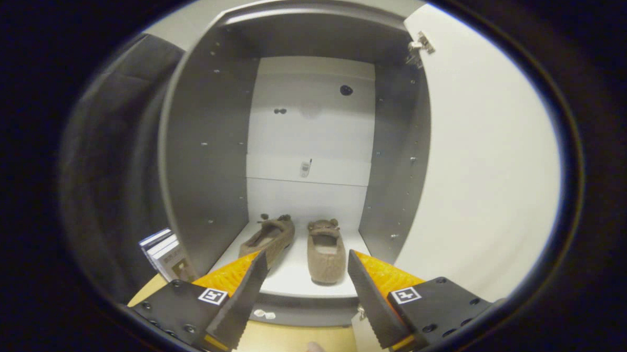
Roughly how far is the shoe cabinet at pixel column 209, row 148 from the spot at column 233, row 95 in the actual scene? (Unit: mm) 152mm
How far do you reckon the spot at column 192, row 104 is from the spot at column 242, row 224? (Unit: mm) 364mm
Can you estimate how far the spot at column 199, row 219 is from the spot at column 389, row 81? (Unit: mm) 506mm
